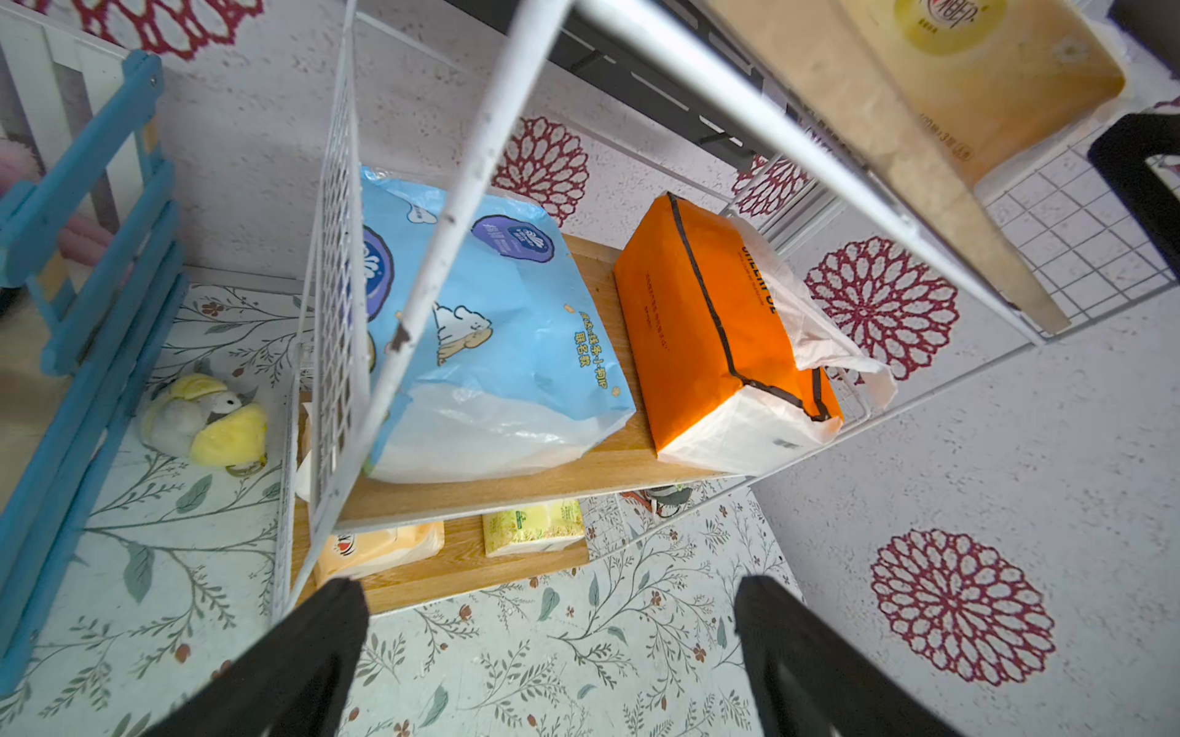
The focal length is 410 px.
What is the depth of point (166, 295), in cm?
36.1
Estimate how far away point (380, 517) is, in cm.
15.5
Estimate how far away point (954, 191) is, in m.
0.086
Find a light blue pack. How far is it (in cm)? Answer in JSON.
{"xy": [514, 392], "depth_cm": 14.8}
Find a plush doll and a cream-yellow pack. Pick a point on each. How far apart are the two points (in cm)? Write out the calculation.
Plush doll: at (198, 423), depth ≈ 30.3 cm
Cream-yellow pack: at (538, 528), depth ≈ 38.9 cm
Difference in the image plane ≈ 26.6 cm
Depth difference = 38.9 - 30.3 = 8.6 cm
Straight-line distance = √(difference in the image plane² + depth difference²) = √(26.6² + 8.6²) = 28.0 cm
